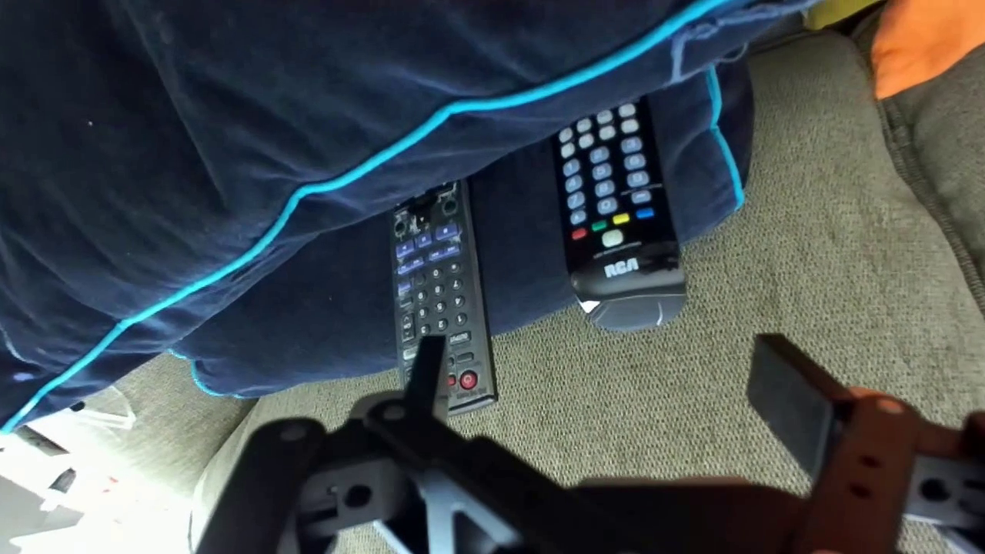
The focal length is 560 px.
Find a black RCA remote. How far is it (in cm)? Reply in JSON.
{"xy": [623, 251], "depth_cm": 22.8}
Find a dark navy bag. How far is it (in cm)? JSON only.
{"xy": [232, 138], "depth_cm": 18.4}
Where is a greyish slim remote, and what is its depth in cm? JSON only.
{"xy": [442, 292], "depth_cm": 27.6}
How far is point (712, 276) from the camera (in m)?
0.381
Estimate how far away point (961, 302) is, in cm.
36.0
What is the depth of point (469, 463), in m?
0.091
